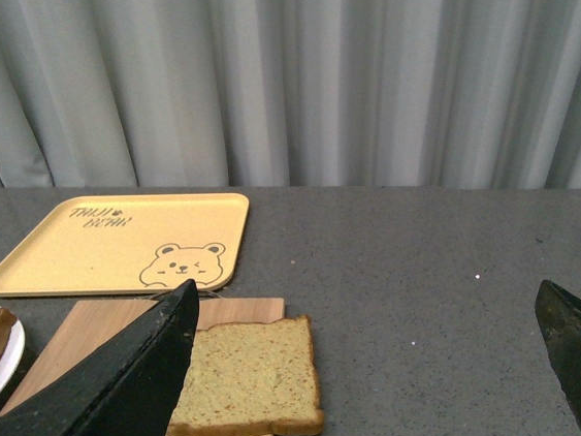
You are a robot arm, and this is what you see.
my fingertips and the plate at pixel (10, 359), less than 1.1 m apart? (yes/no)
yes
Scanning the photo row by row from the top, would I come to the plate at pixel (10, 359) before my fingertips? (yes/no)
no
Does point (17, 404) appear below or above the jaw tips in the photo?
below
